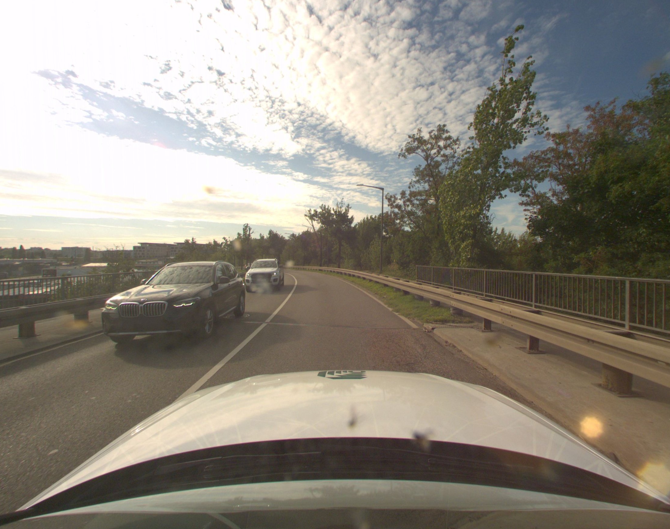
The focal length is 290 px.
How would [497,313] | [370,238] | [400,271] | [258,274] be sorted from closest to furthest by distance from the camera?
[497,313]
[258,274]
[400,271]
[370,238]

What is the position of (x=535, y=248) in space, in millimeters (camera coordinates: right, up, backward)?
(8747, 687, -12729)

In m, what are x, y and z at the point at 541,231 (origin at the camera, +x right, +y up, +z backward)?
(8.89, 1.39, -12.58)

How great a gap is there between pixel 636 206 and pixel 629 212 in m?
1.16

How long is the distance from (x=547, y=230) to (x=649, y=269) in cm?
627

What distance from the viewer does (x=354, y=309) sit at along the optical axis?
9.26 metres

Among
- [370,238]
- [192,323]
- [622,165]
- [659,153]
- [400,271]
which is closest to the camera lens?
[192,323]

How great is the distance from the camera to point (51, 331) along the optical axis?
22.1 ft

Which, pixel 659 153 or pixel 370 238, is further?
pixel 370 238

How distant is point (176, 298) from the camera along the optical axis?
5.61 meters

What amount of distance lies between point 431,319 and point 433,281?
30.0 feet

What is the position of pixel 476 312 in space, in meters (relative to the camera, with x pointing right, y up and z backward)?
(2.62, -0.88, -5.47)

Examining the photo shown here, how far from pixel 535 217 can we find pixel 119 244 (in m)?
26.5

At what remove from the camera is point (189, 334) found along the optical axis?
5.84 meters

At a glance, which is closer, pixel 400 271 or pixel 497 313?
pixel 497 313

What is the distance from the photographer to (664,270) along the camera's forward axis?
6.65 meters

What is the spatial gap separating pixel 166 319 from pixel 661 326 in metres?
9.62

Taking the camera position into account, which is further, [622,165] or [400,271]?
[400,271]

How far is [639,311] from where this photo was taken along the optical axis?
230 inches

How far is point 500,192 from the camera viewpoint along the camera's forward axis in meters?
12.1

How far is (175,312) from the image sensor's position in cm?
556

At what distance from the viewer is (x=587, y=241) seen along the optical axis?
10.7m

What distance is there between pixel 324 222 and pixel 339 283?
14.9 metres
